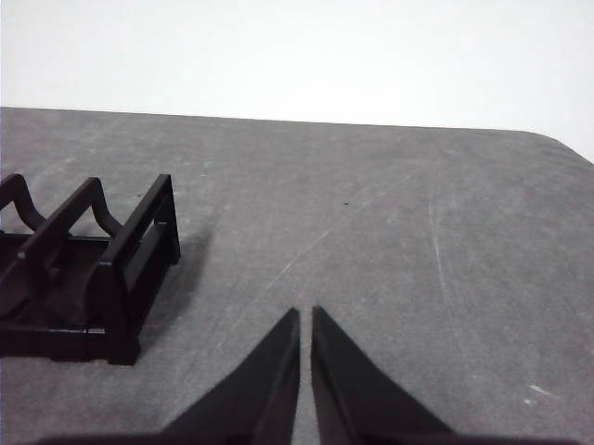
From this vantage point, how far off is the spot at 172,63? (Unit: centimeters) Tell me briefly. Roughly 66.9 cm.
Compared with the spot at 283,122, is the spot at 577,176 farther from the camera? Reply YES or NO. NO
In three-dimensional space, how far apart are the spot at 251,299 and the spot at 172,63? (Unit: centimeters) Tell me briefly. That's roughly 49.8 cm.
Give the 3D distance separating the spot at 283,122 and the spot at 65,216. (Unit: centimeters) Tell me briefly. I get 47.5 cm.
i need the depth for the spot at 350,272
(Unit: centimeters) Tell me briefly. The spot at 350,272 sits about 35.6 cm away.
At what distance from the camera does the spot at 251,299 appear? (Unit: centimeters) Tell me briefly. Somewhere near 32.0 cm.
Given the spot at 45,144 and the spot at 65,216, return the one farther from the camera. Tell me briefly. The spot at 45,144 is the more distant one.
